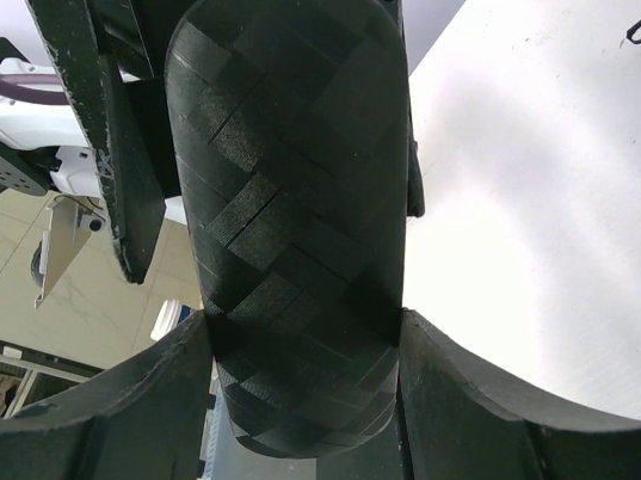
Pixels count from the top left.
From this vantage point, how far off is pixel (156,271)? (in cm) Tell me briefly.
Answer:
Looking through the camera, pixel (156,271) is about 298.1 centimeters away.
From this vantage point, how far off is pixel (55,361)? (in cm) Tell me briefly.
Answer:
Looking through the camera, pixel (55,361) is about 235.2 centimeters away.
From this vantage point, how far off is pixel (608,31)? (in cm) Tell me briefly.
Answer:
Looking through the camera, pixel (608,31) is about 35.1 centimeters away.
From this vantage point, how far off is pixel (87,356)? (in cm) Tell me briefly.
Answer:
Looking through the camera, pixel (87,356) is about 243.4 centimeters away.
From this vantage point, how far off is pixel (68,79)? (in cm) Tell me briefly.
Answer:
Looking through the camera, pixel (68,79) is about 15.0 centimeters away.
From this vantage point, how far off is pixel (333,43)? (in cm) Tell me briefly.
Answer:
Looking through the camera, pixel (333,43) is about 10.7 centimeters away.
